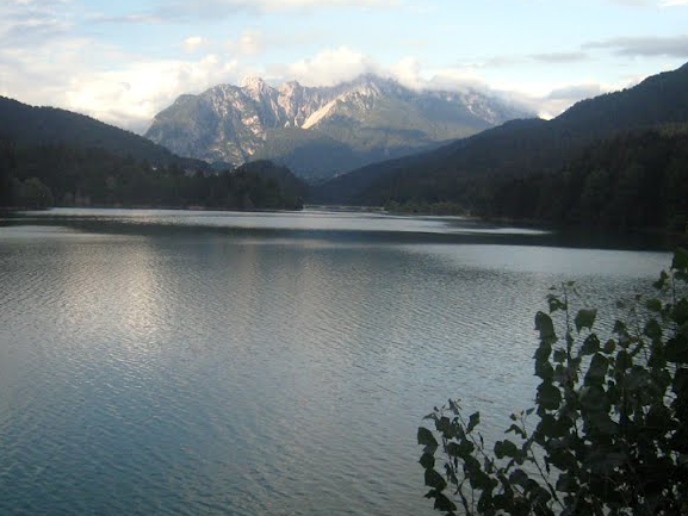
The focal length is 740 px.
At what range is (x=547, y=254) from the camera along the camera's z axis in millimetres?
70815

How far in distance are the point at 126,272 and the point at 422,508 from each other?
3934 cm

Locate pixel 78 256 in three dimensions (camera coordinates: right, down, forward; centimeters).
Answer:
(-2112, -7, 5809)

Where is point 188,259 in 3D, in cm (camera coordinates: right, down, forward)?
(-1253, 13, 5945)

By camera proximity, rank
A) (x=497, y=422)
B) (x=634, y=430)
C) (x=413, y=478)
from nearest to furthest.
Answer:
(x=634, y=430) < (x=413, y=478) < (x=497, y=422)

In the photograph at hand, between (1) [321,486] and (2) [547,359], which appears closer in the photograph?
(2) [547,359]

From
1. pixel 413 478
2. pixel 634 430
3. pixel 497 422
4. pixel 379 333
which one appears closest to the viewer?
pixel 634 430

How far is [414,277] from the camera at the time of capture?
4985cm

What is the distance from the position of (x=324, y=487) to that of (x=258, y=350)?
13154mm

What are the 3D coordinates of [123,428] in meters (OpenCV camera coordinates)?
(-5.20, 4.03, 17.22)

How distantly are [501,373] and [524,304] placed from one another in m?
15.2

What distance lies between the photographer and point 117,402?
63.9 feet

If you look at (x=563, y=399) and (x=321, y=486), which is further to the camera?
(x=321, y=486)

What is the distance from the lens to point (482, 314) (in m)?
35.1

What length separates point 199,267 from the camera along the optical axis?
53358 millimetres

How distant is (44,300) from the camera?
36006 mm

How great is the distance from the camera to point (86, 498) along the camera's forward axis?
1295 cm

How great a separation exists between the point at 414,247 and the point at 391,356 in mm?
52735

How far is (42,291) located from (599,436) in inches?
1467

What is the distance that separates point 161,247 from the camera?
70.9 metres

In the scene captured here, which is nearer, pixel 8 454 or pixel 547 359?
pixel 547 359

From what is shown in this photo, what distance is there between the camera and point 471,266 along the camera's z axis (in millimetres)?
56949

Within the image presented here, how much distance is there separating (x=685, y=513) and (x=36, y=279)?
140 ft
